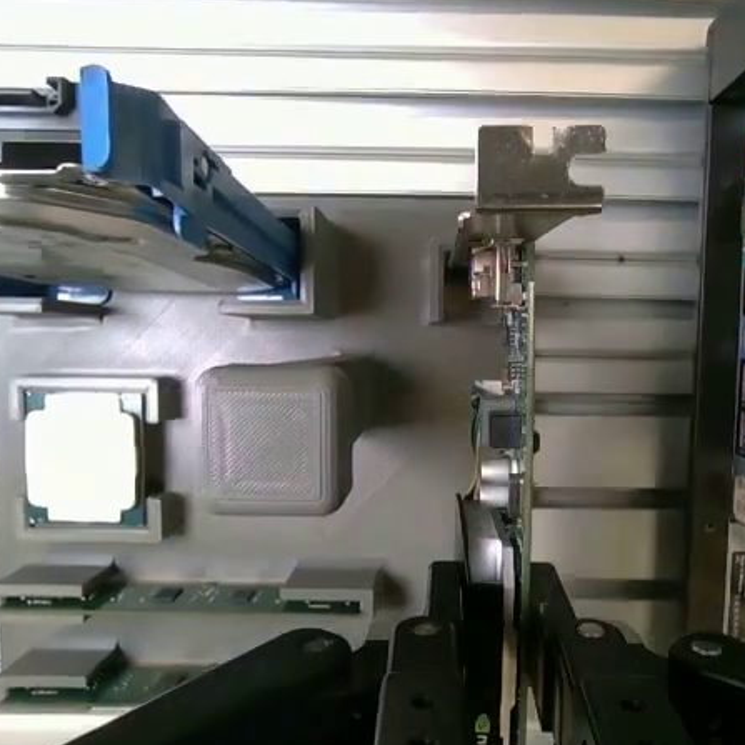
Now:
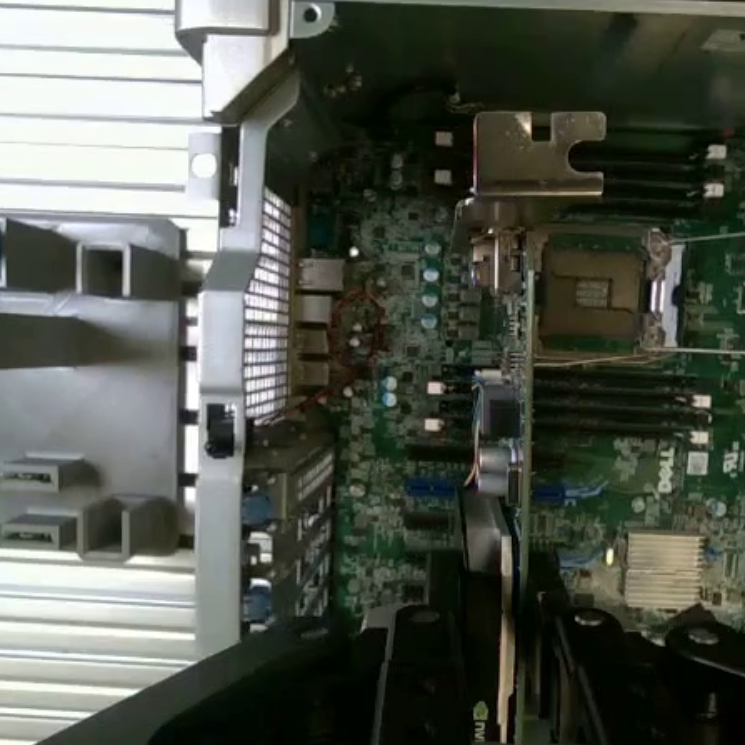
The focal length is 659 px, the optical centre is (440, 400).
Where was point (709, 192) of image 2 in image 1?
out of view
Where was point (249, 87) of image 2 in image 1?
out of view
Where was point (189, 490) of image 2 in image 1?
hidden
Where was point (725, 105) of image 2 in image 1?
out of view
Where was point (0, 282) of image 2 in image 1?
[300, 307]
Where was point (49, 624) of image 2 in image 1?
out of view
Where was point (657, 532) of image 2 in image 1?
out of view
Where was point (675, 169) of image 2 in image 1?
out of view
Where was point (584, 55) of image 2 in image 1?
out of view
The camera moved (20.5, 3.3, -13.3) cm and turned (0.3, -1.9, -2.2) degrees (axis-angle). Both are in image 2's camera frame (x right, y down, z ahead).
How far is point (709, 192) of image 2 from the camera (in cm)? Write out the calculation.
In image 1: out of view, so can't triangulate
Estimated depth ≈ 34.8 cm
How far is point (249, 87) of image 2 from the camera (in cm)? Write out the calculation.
In image 1: out of view, so can't triangulate
Estimated depth ≈ 22.7 cm
